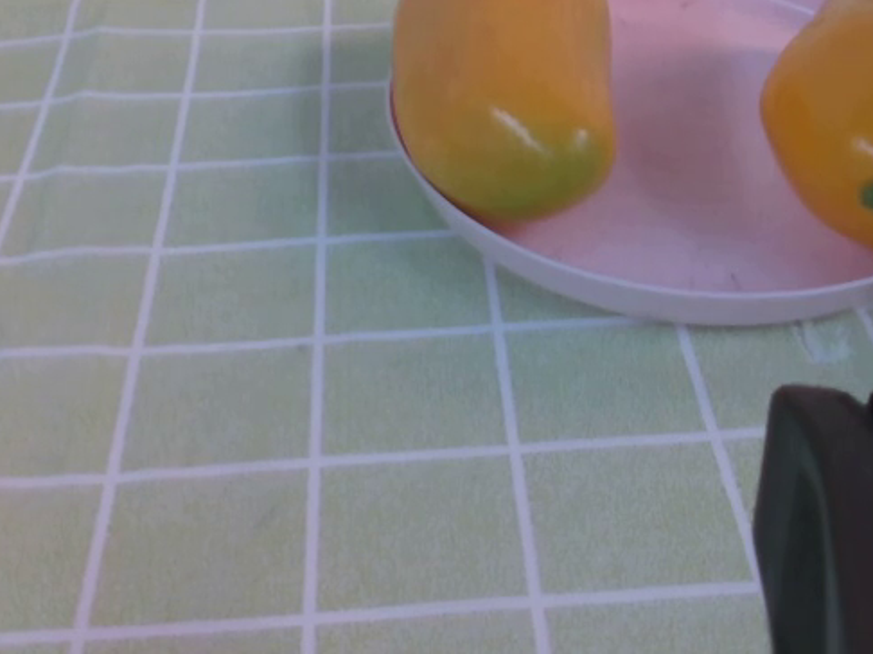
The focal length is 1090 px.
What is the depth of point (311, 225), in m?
0.33
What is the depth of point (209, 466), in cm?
26.3
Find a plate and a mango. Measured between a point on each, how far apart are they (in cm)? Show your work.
Plate: pixel (697, 232), depth ~ 31.5 cm
Mango: pixel (502, 26), depth ~ 29.3 cm
Gap across the image ~ 8.0 cm
Depth gap = 31.5 - 29.3 = 2.2 cm
Distance = sqrt(gap across the image**2 + depth gap**2) = sqrt(8.0**2 + 2.2**2) = 8.3 cm
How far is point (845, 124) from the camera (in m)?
0.27
